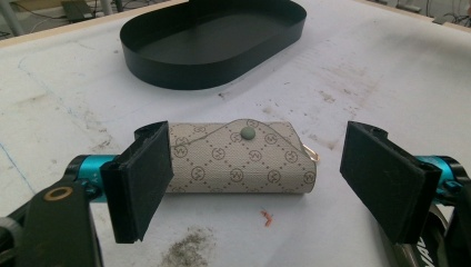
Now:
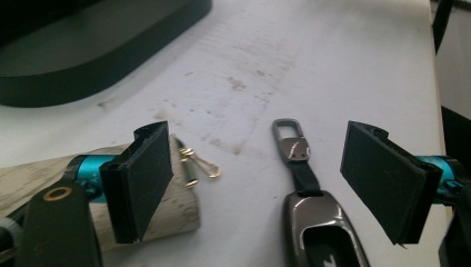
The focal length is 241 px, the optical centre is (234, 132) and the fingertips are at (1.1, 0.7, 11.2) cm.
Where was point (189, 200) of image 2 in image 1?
[310, 166]
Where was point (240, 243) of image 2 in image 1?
[339, 212]
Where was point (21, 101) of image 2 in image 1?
[163, 82]
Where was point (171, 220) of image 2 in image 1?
[295, 178]
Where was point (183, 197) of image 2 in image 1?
[306, 163]
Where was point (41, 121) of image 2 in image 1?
[179, 99]
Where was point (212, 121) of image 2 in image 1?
[309, 121]
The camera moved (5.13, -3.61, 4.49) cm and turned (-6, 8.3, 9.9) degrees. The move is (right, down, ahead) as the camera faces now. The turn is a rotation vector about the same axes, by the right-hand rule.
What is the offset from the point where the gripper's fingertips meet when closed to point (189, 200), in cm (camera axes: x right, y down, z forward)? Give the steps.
Match in image 1: (310, 166)
Lens distortion: small
Without the rotation = (310, 166) rotated by (6, -8.3, -9.9) degrees = (275, 130)
Shift in x = 275 - 189 = 86 px
Pixels from centre = 275 - 234 = 41 px
Depth = (focal length × move right - pixels from centre × move ahead) / shift = (241 × 5.13 - 41 × 4.49) / 86 = (1236.33 - 184.09) / 86 = 1052.24 / 86 = 12.2 cm
Right of the camera = (x - centre x) × depth / focal length = (189 - 234) × 12.2 / 241 = -2.3 cm
Down from the camera = (y - centre y) × depth / focal length = (200 - 132) × 12.2 / 241 = 3.4 cm
Offset = (right, down, depth) - fingertips = (-2.3, 3.4, 12.2) - (1.1, 0.7, 11.2) = (-3.4, 2.7, 1.0) cm
Would closing now pinch that exact spot? no
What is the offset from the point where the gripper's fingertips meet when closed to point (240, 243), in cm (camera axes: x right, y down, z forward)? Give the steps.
Match in image 1: (339, 212)
Lens distortion: small
Without the rotation = (339, 212) rotated by (6, -8.3, -9.9) degrees = (307, 167)
Shift in y = 167 - 243 = -76 px
Pixels from centre = 167 - 132 = 35 px
Depth = (focal length × move down - pixels from centre × move ahead) / shift = (241 × (-3.61) - 35 × 4.49) / (-76) = (-870.01 - 157.15) / (-76) = -1027.16 / (-76) = 13.5 cm
Right of the camera = (x - centre x) × depth / focal length = (240 - 234) × 13.5 / 241 = 0.3 cm
Down from the camera = (y - centre y) × depth / focal length = (243 - 132) × 13.5 / 241 = 6.2 cm
Offset = (right, down, depth) - fingertips = (0.3, 6.2, 13.5) - (1.1, 0.7, 11.2) = (-0.8, 5.5, 2.3) cm
Would closing now pinch that exact spot? no
